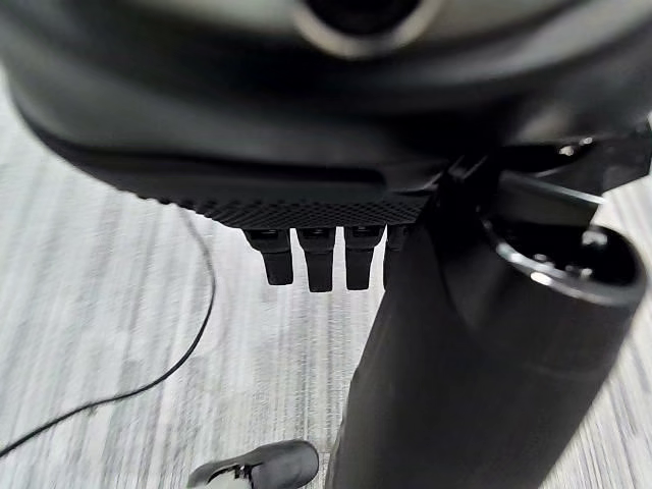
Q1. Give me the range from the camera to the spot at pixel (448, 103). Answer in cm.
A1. 5.2 cm, roughly.

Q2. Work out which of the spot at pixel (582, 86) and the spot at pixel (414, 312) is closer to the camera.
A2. The spot at pixel (582, 86) is the nearer one.

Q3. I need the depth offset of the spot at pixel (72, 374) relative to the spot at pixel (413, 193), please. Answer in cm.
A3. It's 49.0 cm deeper.

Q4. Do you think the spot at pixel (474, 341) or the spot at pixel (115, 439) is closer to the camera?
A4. The spot at pixel (474, 341) is nearer.

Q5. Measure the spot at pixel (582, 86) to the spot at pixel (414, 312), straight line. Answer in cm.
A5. It comes to 5.1 cm.

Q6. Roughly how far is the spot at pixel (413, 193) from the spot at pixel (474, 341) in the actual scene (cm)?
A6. Around 3.4 cm.

